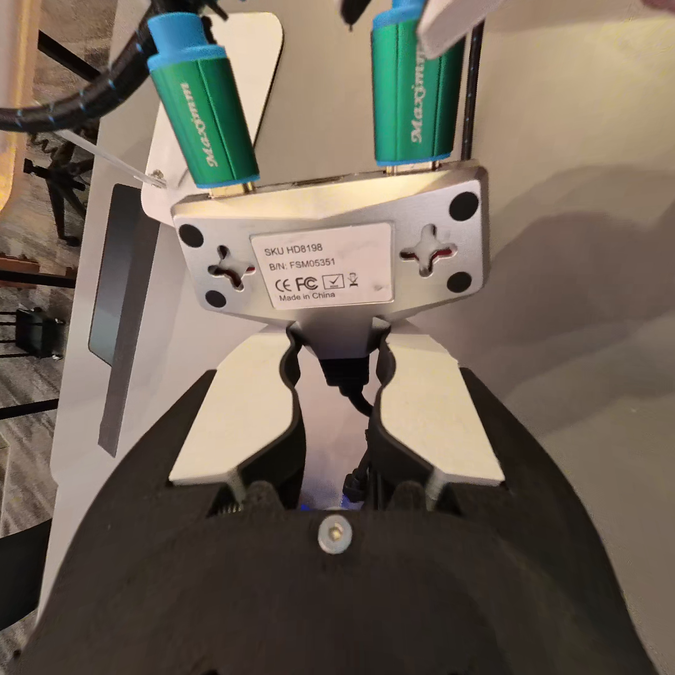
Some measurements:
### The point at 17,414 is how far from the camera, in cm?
Maybe 127.5 centimetres.

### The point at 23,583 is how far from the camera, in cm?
Maybe 75.2 centimetres.

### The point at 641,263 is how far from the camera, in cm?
Maybe 16.9 centimetres.

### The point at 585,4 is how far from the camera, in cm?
Maybe 17.6 centimetres.

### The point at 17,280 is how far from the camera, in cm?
Maybe 137.2 centimetres.

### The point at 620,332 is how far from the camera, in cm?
Maybe 17.4 centimetres.

